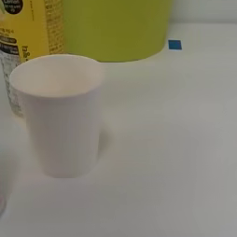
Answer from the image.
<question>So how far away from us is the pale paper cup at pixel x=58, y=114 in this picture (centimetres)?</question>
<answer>25.5</answer>
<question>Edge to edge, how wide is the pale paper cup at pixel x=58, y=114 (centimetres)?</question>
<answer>5.8</answer>
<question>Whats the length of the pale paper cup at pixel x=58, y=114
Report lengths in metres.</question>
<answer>0.101</answer>
